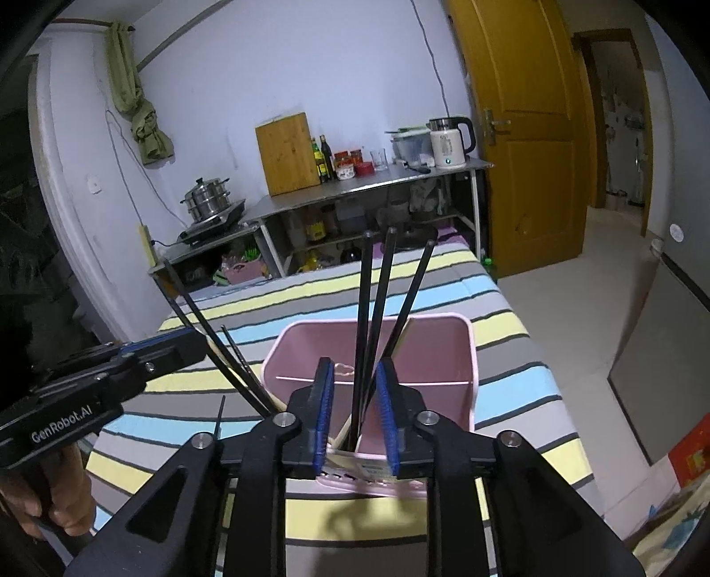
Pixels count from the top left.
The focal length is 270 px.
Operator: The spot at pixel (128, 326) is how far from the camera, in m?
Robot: Approximately 1.052 meters
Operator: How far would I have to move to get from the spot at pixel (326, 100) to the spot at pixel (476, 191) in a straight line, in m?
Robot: Approximately 0.945 meters
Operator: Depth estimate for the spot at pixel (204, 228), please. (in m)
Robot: Approximately 1.177 meters
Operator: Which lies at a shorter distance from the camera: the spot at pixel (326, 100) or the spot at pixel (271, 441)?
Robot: The spot at pixel (271, 441)
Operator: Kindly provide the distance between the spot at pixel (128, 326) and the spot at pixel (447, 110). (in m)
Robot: Approximately 2.135 meters
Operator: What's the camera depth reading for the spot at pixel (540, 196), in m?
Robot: Approximately 1.205 meters
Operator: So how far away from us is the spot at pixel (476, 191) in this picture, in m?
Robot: Approximately 1.109 meters
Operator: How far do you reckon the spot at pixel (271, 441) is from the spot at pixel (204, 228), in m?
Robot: Approximately 1.372 meters
